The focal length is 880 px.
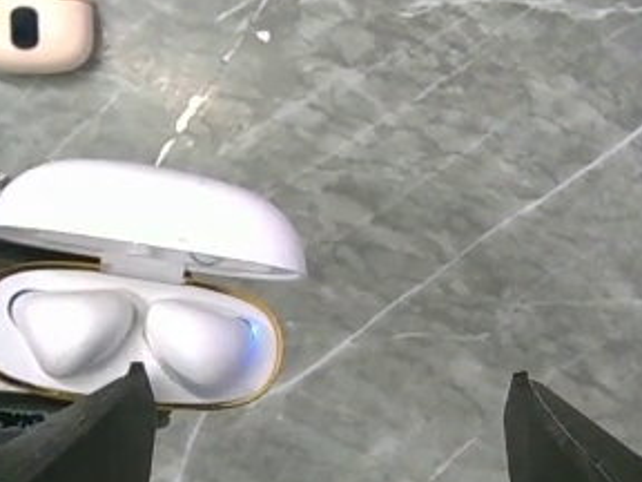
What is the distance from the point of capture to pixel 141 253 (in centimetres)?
15.2

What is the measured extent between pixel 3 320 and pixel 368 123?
0.963 ft

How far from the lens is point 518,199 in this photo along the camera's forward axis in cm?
42.5

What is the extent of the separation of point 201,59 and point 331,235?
0.103m

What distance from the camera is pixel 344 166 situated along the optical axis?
0.421 m

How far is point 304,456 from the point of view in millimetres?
412

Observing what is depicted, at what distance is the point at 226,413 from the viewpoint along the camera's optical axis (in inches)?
16.17

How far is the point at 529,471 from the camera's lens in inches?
5.00

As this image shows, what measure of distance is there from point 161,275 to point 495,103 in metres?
0.303

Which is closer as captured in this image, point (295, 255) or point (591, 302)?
point (295, 255)

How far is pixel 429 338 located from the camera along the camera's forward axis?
418mm

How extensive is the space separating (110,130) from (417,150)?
0.145 meters

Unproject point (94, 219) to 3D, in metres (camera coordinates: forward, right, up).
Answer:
(0.141, -0.036, 0.003)

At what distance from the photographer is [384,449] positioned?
1.358ft

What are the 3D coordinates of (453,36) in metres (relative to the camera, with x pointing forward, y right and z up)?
(0.428, 0.064, 0.098)

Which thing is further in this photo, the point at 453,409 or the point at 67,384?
the point at 453,409

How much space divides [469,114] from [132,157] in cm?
16.1

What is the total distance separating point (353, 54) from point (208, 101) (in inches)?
2.85

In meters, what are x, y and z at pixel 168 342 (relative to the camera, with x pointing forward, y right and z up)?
(0.149, -0.026, -0.017)

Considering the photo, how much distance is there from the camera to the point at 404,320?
418mm
